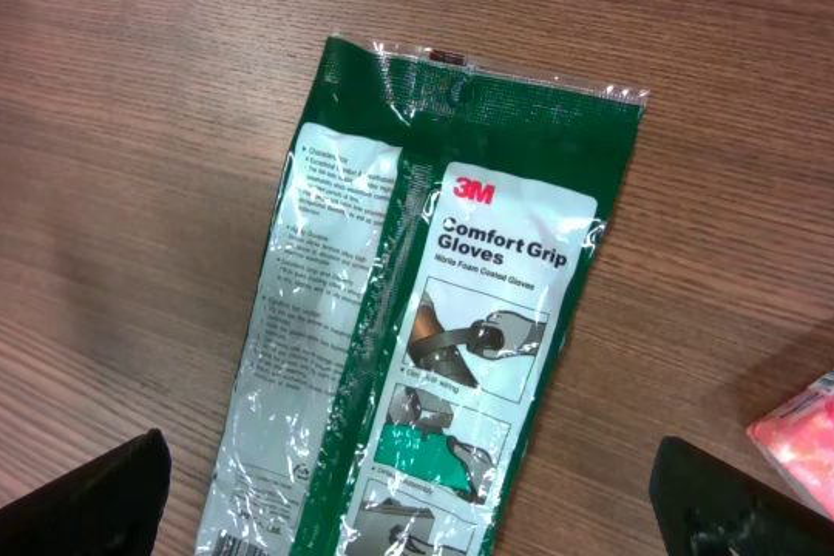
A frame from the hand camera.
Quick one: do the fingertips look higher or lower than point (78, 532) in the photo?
Higher.

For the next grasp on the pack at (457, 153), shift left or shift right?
Right.

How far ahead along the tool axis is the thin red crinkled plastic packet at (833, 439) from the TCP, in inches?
2.1 in.

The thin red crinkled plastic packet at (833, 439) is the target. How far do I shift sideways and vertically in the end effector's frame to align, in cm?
Right by 13.7 cm, down by 4.4 cm.

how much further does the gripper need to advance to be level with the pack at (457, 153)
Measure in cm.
13.8 cm.

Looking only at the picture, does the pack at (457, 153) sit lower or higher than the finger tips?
Higher.

